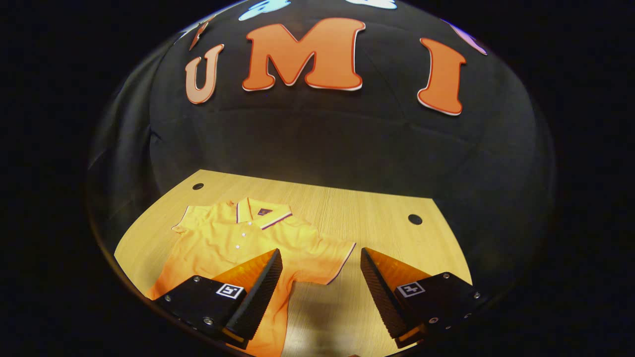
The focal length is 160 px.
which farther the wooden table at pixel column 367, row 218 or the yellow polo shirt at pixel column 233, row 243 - the wooden table
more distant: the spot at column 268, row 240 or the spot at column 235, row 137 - the spot at column 235, row 137
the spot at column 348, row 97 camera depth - 35.8 centimeters
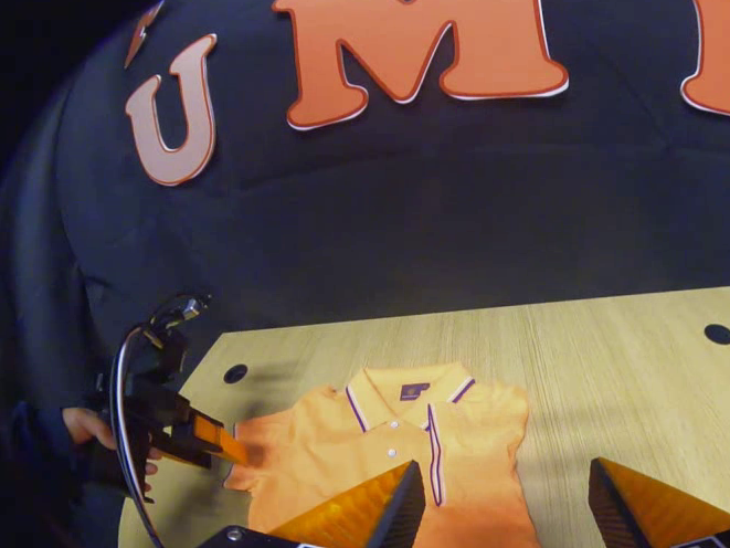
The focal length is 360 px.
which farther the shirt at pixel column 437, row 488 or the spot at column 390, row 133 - the spot at column 390, row 133
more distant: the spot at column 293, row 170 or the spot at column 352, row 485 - the spot at column 293, row 170
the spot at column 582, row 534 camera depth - 18.7 centimeters
